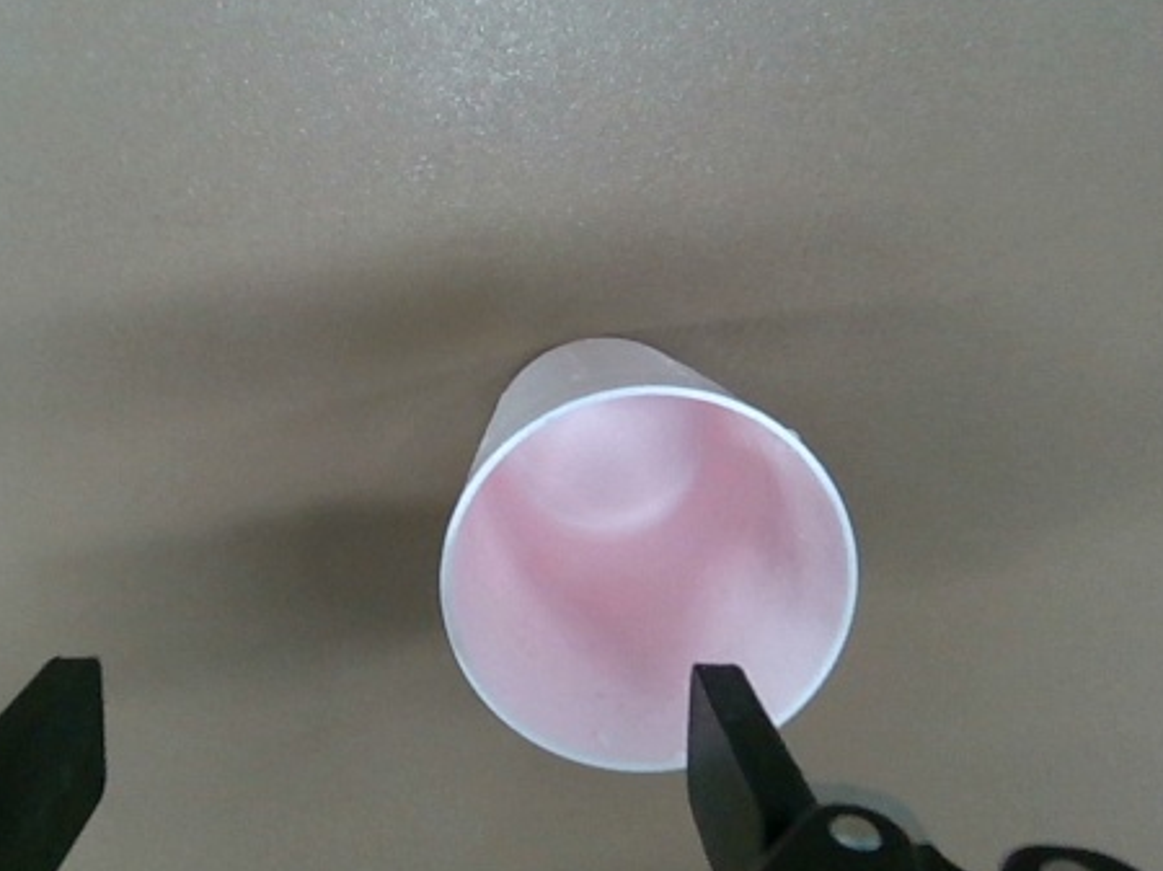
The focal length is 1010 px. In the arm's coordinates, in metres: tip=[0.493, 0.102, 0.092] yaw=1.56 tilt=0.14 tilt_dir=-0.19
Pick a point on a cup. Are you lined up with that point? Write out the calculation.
Cup: pixel (647, 531)
Spot straight below the gripper: (432, 459)
Gap right in the image ≈ 0.055 m
Gap up in the image ≈ -0.016 m
Image right, in the arm's axes = (cos(yaw), sin(yaw)) = (cos(1.56), sin(1.56)) = (0.011, 1.000)
Image up, in the arm's axes = (-sin(yaw), cos(yaw)) = (-1.000, 0.011)
Move = gap right · image right + gap up · image up = 0.055 · (0.011, 1.000) + (-0.016) · (-1.000, 0.011) = (0.017, 0.055) m
New position = tip + move = (0.493, 0.102) + (0.017, 0.055) = (0.510, 0.157) m
Length of the move = √(0.017² + 0.055²) = 0.058 m
Lined up (within 0.02 m)? 0.058 ≥ 0.02, so no
